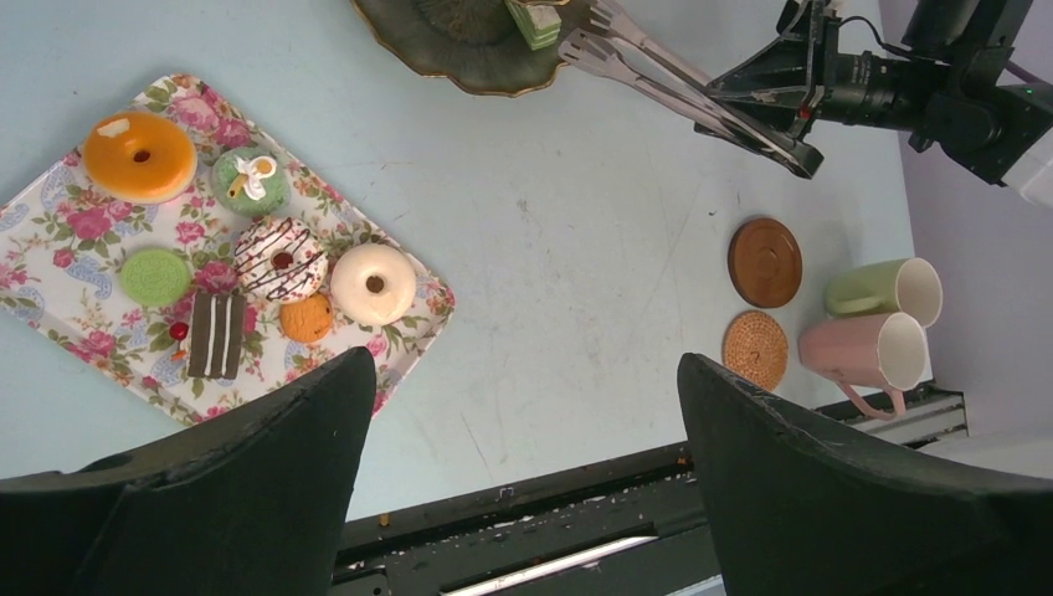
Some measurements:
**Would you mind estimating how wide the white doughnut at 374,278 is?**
Probably around 6.8 cm.

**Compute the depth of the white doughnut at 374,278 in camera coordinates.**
Somewhere near 45.6 cm.

